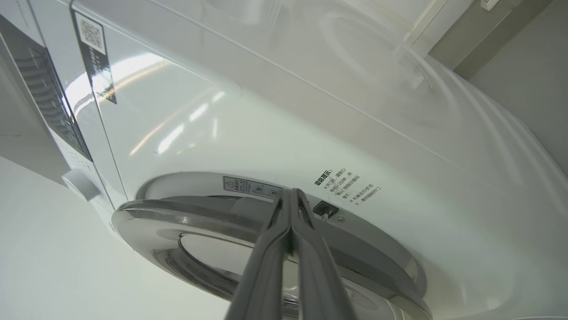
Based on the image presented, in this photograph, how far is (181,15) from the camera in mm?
142

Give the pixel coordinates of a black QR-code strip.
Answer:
(93,57)

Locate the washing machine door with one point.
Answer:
[150,216]

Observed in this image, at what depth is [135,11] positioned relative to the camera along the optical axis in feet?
0.43

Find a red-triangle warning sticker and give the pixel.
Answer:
(250, 186)
